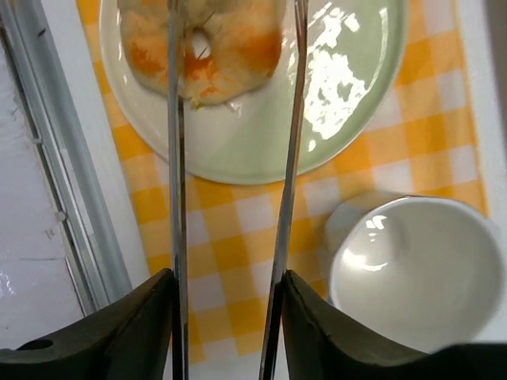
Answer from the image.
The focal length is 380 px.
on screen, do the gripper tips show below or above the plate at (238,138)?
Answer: Below.
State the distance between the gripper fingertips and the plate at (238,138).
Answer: About 15.2cm.
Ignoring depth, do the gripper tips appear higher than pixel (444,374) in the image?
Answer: Yes.
